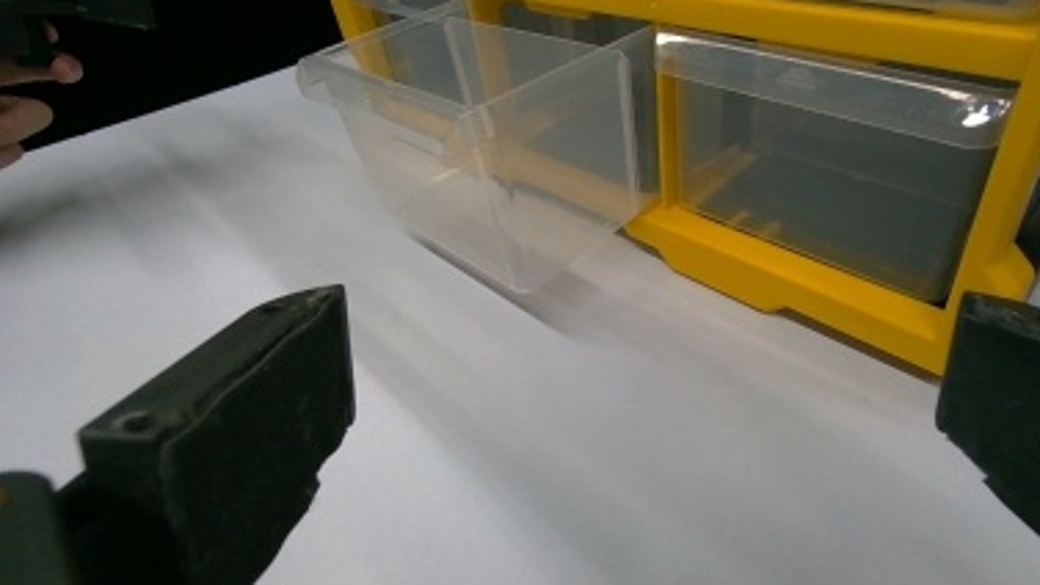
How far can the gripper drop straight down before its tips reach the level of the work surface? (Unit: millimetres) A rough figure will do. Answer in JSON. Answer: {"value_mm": 101}
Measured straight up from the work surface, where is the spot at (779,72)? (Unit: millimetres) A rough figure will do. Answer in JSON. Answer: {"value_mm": 97}
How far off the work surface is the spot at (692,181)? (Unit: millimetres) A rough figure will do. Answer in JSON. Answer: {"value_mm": 38}
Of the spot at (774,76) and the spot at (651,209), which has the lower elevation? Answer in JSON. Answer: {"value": "spot at (651,209)"}
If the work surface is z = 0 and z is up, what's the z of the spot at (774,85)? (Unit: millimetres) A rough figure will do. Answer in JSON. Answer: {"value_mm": 93}
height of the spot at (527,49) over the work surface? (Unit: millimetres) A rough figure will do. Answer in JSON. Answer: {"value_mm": 93}
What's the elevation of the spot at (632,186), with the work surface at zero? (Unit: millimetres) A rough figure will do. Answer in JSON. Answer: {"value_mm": 41}
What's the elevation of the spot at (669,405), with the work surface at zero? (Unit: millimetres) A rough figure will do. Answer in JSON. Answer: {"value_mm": 0}
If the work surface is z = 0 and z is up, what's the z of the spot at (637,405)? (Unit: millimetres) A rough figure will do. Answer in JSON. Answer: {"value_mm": 0}
